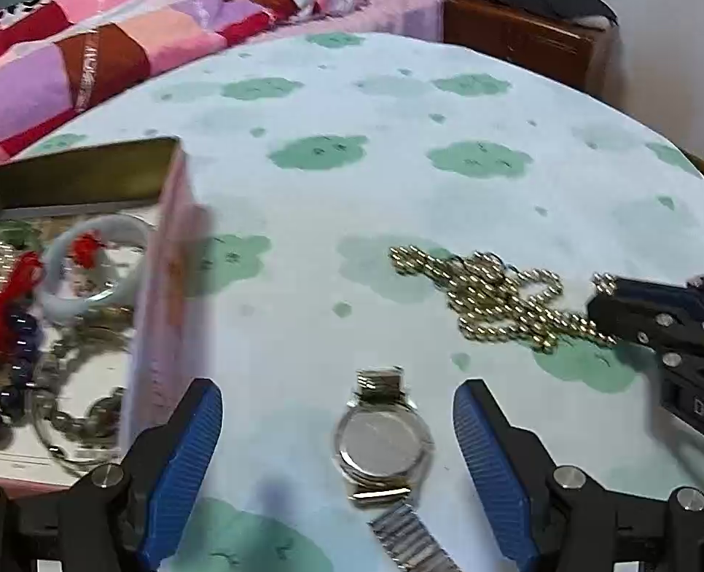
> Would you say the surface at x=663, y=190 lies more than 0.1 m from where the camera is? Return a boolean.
True
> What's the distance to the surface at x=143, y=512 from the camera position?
6.7 cm.
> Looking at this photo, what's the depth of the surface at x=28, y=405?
15.0 cm.
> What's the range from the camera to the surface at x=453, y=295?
20.4 cm.
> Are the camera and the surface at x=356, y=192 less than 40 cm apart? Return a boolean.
True
